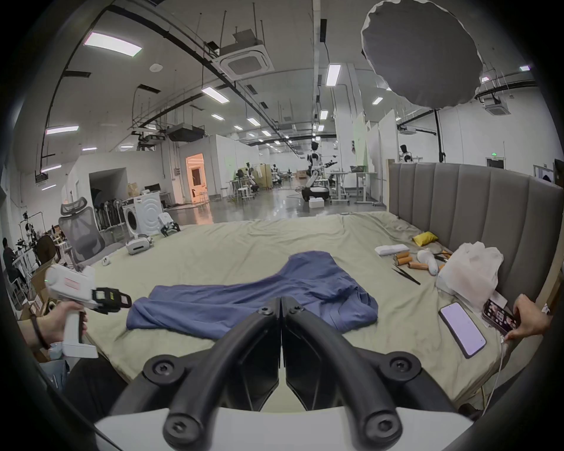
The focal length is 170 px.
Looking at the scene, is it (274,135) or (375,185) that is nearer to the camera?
(375,185)

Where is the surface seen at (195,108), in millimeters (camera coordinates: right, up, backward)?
(-3785, 5142, -5546)

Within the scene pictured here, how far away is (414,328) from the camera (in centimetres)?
24.1

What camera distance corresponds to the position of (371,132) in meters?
3.130

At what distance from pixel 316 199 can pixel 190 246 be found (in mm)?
3106

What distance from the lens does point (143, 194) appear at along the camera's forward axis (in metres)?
2.140

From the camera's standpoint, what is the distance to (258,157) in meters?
7.009

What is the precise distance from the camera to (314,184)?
440.9 cm

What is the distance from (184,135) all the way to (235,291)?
7648mm

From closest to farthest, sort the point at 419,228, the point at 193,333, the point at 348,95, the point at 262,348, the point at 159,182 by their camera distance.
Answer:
the point at 262,348 < the point at 193,333 < the point at 419,228 < the point at 348,95 < the point at 159,182

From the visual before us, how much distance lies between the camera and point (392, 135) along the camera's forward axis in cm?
207.3

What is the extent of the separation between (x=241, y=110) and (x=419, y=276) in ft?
26.670

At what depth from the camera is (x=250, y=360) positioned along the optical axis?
61 millimetres

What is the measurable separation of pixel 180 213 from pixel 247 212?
279.0cm

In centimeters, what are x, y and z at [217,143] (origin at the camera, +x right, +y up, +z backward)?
(-274.6, 345.9, -624.8)

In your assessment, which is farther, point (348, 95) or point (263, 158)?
point (263, 158)

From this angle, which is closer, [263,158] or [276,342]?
[276,342]

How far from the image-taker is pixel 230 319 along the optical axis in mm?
349

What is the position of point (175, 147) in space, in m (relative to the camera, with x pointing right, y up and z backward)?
(-4.966, 3.641, -6.301)

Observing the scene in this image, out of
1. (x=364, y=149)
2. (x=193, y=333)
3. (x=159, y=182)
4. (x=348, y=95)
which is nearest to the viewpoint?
(x=193, y=333)

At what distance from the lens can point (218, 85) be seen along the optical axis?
3.515 metres

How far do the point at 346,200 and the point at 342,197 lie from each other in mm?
362

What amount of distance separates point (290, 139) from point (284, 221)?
21.967 feet
